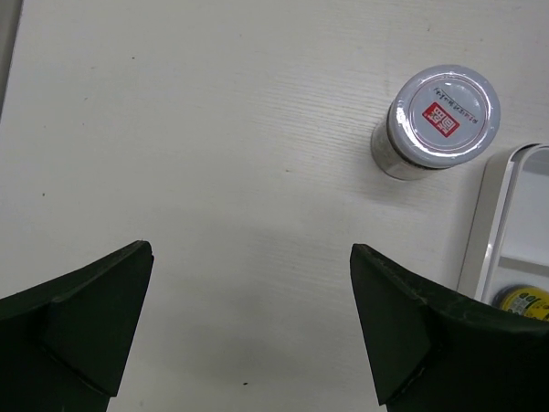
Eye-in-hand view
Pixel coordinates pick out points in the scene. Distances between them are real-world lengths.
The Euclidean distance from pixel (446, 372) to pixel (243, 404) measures 12 inches.
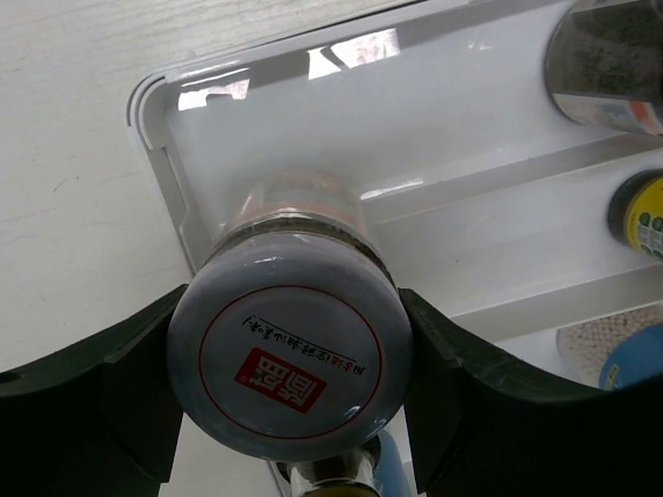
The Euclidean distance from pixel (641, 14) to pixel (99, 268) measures 10 inches.
